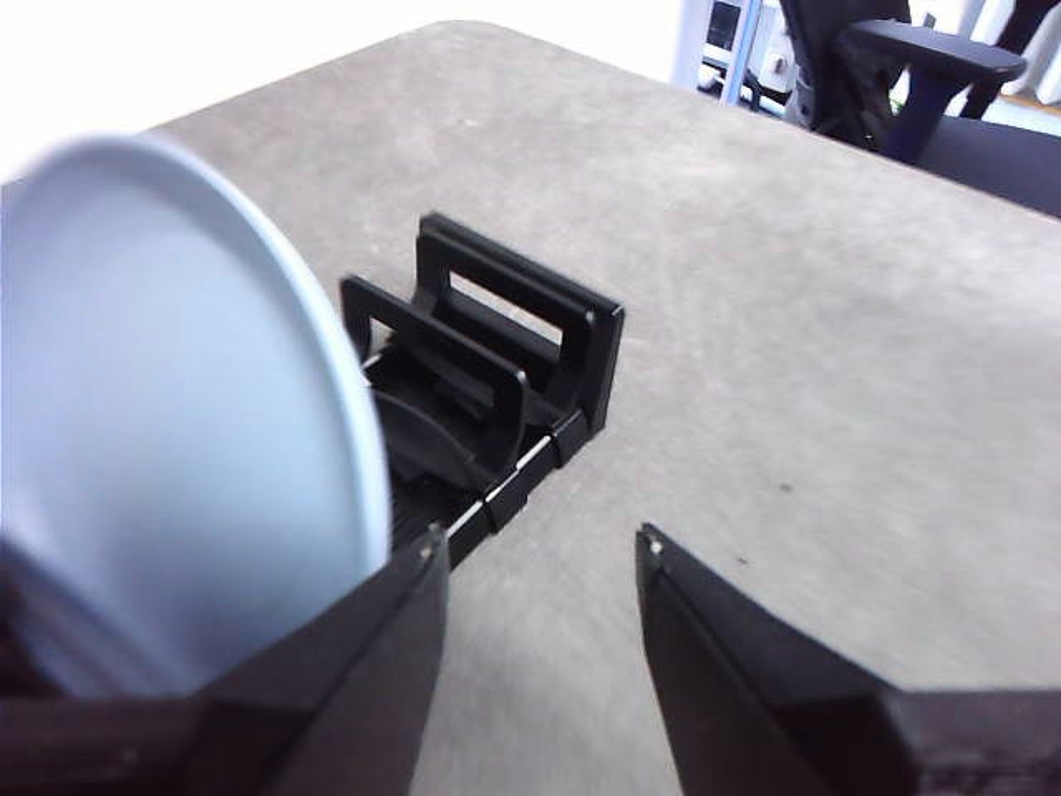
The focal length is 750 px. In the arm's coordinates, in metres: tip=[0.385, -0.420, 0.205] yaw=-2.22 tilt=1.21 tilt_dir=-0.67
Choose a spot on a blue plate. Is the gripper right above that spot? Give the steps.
Blue plate: at (168, 417)
Where the gripper would land: below the image
Gap right in the image: about -0.114 m
Gap up in the image: about 0.092 m
Image right, in the arm's axes = (cos(yaw), sin(yaw)) = (cos(-2.22), sin(-2.22)) = (-0.605, -0.797)
Image up, in the arm's axes = (-sin(yaw), cos(yaw)) = (0.797, -0.605)
Move = gap right * image right + gap up * image up = -0.114 * (-0.605, -0.797) + 0.092 * (0.797, -0.605) = (0.142, 0.035) m
New position = tip + move = (0.385, -0.420) + (0.142, 0.035) = (0.527, -0.385) m
Length of the move = sqrt(0.142^2 + 0.035^2) = 0.146 m
Lined up (within 0.02 m)? 0.146 >= 0.02, so no
